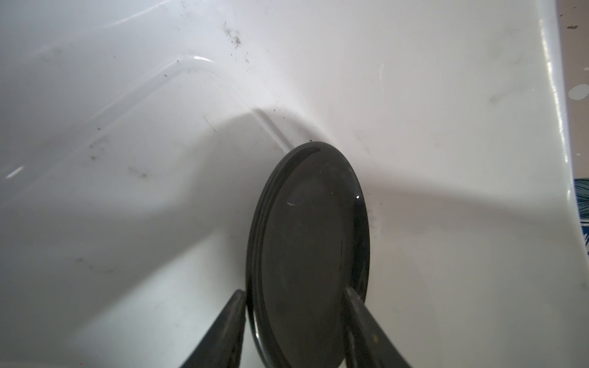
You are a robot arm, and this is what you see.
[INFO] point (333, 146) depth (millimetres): 190
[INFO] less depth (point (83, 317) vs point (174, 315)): point (83, 317)
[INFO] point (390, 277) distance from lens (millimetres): 198
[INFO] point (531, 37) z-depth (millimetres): 96
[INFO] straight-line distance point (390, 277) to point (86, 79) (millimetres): 249
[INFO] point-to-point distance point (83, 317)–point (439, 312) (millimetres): 219
